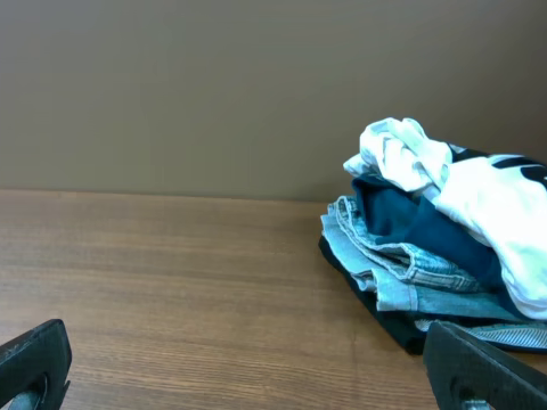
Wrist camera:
- is the spot at pixel <381, 357> nearer to camera compared to the spot at pixel <505, 111>
- Yes
- If I'm looking through this camera, how far away is the spot at pixel <470, 130>?
- 22.8 inches
- What's the camera's distance to the spot at pixel <397, 343>?
- 13.8 inches
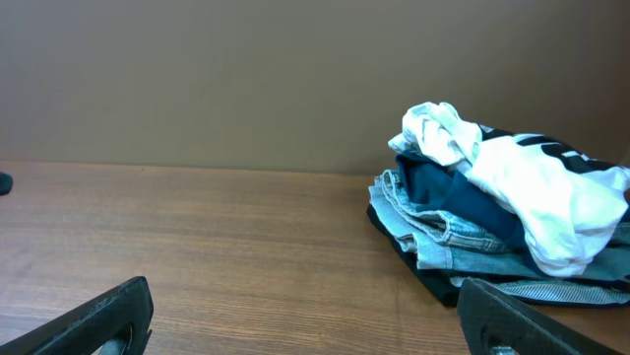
- is the spot at pixel <476, 79> nearer to camera compared to the spot at pixel <25, 322>
- No
- If I'm looking through this camera, how far away is the spot at pixel <83, 48>?
- 22.8 inches
- What's the camera's distance to the spot at pixel <179, 238>?
- 17.3 inches
